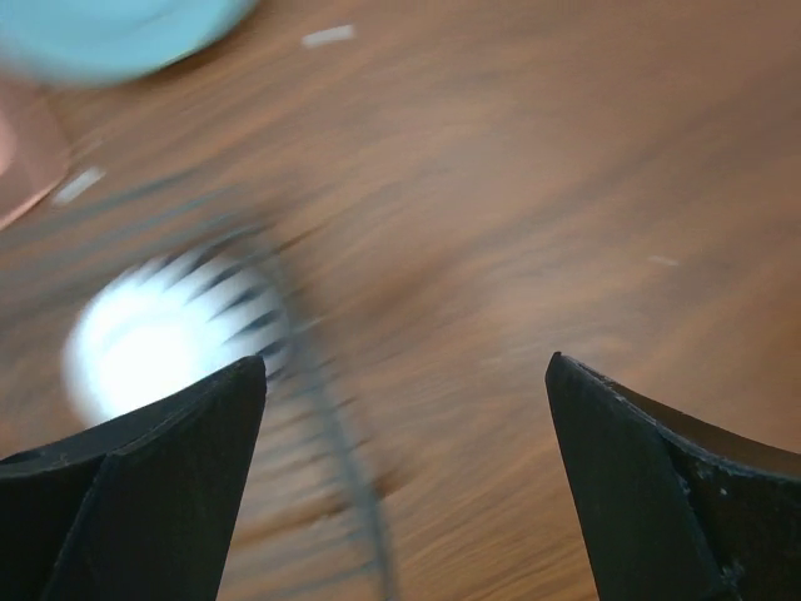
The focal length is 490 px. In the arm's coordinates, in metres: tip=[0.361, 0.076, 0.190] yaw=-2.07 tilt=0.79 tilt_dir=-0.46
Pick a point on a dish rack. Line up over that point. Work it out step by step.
Dish rack: at (309, 535)
Going straight down, the gripper lands at: (418, 312)
Gap right in the picture ≈ -0.074 m
Gap up in the picture ≈ -0.158 m
Picture right, in the arm's axes = (cos(yaw), sin(yaw)) = (cos(-2.07), sin(-2.07)) = (-0.479, -0.878)
Picture up, in the arm's axes = (-sin(yaw), cos(yaw)) = (0.878, -0.479)
Move = gap right × picture right + gap up × picture up = -0.074 × (-0.479, -0.878) + (-0.158) × (0.878, -0.479) = (-0.103, 0.141) m
Target = tip + move = (0.361, 0.076) + (-0.103, 0.141) = (0.258, 0.217) m
Distance to move = √((-0.103)² + 0.141²) = 0.175 m
Lined up already (within 0.02 m)? 0.175 ≥ 0.02, so no
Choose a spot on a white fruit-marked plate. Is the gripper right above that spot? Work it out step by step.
White fruit-marked plate: at (188, 313)
Going straight down, the gripper lands at: (418, 312)
Gap right in the picture ≈ -0.114 m
Gap up in the picture ≈ 0.006 m
Picture right, in the arm's axes = (cos(yaw), sin(yaw)) = (cos(-2.07), sin(-2.07)) = (-0.479, -0.878)
Picture up, in the arm's axes = (-sin(yaw), cos(yaw)) = (0.878, -0.479)
Move = gap right × picture right + gap up × picture up = -0.114 × (-0.479, -0.878) + 0.006 × (0.878, -0.479) = (0.060, 0.097) m
Target = tip + move = (0.361, 0.076) + (0.060, 0.097) = (0.421, 0.173) m
Distance to move = √(0.060² + 0.097²) = 0.114 m
Lined up (within 0.02 m)? 0.114 ≥ 0.02, so no
